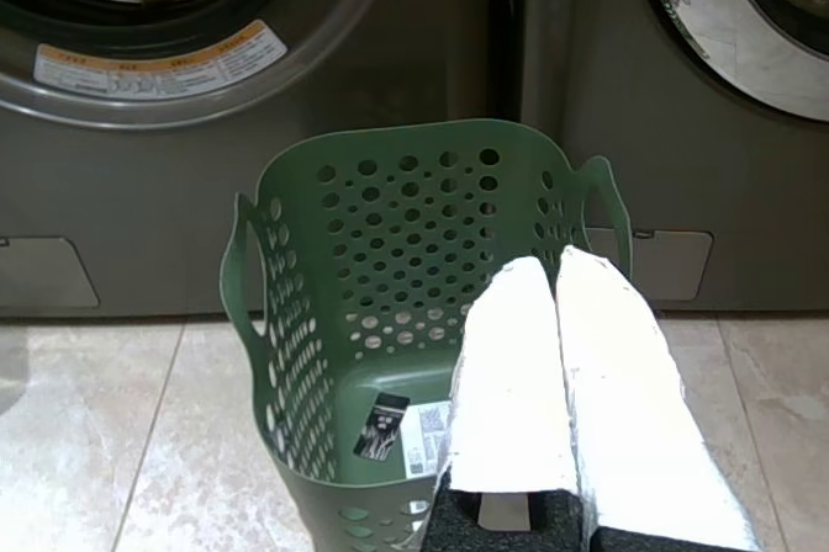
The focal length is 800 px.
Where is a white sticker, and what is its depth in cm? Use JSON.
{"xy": [195, 73], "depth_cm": 74.4}
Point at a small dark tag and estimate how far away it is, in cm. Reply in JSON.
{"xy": [381, 424], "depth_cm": 89.4}
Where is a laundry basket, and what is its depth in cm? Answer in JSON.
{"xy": [399, 208], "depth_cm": 80.5}
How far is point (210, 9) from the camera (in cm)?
71.9
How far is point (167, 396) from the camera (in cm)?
92.1
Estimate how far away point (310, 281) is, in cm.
79.8
